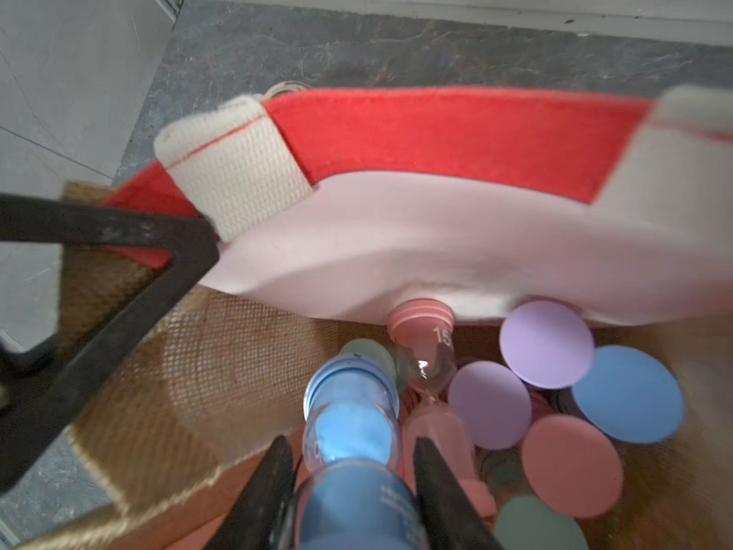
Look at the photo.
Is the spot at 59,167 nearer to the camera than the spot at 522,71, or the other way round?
The spot at 522,71
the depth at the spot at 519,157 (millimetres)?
70 mm
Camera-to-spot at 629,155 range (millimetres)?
62 mm
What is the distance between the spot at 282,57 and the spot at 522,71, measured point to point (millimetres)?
273 mm
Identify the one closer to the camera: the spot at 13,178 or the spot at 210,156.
The spot at 210,156
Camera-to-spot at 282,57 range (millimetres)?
376 mm
